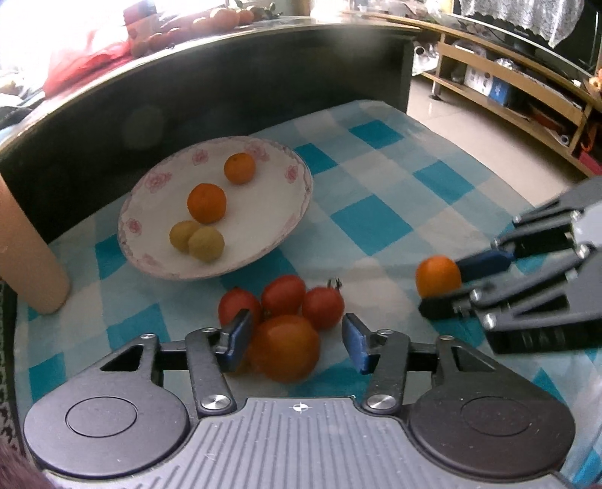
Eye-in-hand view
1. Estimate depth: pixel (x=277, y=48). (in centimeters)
approximately 25.5 cm
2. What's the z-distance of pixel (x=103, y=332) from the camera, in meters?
approximately 0.187 m
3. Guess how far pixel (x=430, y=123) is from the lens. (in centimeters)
approximately 97.2 cm
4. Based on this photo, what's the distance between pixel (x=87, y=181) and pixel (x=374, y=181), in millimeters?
approximately 318 mm
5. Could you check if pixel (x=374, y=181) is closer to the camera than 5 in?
no
